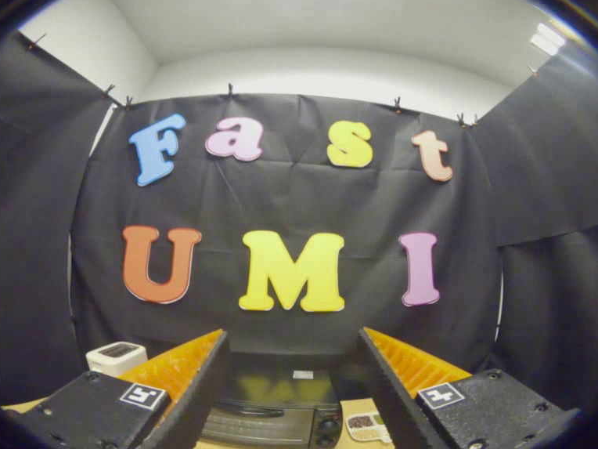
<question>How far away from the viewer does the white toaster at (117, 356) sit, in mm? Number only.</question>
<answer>477</answer>
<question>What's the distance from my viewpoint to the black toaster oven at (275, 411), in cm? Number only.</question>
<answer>33.5</answer>
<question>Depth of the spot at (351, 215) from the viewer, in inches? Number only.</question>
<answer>34.7</answer>
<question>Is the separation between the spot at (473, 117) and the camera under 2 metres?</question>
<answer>yes</answer>
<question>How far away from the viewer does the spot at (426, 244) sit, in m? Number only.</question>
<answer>0.834</answer>
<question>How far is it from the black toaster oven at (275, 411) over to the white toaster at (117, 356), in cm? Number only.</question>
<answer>50.7</answer>
